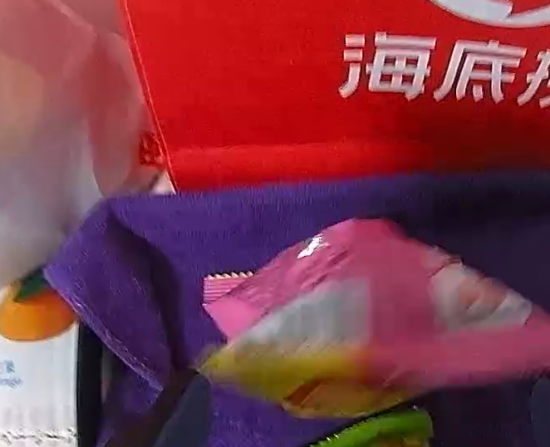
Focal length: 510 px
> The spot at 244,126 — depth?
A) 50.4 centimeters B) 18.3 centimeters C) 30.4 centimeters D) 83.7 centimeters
B)
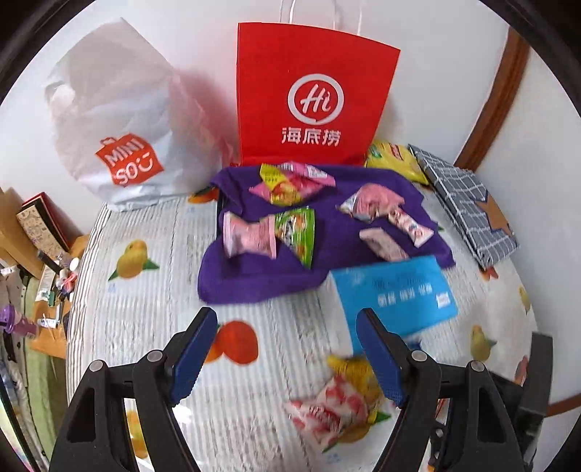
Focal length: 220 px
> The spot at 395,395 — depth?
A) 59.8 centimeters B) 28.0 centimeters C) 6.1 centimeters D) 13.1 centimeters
C)
